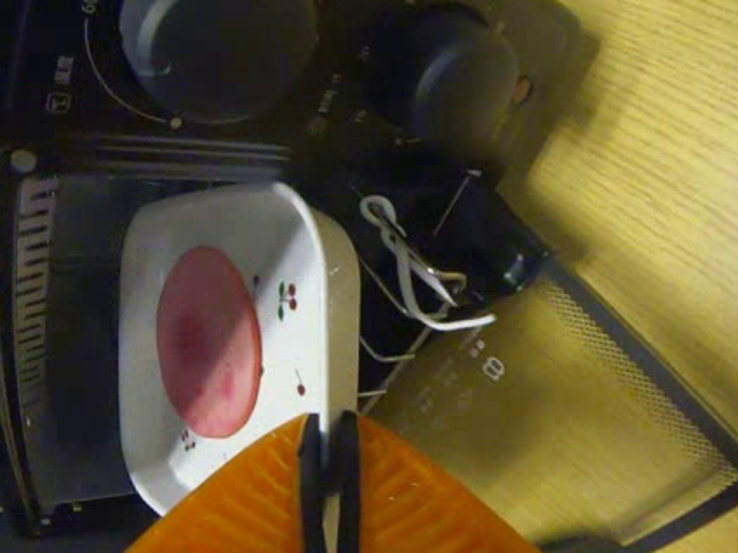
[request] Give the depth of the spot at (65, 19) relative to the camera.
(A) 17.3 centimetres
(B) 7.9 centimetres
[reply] B
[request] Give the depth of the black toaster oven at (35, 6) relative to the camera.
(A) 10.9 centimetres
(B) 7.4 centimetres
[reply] B
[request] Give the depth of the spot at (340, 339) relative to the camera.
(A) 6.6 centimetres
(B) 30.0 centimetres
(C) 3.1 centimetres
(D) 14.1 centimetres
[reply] D
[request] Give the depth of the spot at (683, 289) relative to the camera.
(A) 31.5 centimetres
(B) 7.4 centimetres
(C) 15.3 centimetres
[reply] C
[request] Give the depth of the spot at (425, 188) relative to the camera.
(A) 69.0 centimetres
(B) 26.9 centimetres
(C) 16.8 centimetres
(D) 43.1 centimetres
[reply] C
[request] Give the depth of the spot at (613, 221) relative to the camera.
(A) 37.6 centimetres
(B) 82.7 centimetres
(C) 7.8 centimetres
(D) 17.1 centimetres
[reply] D
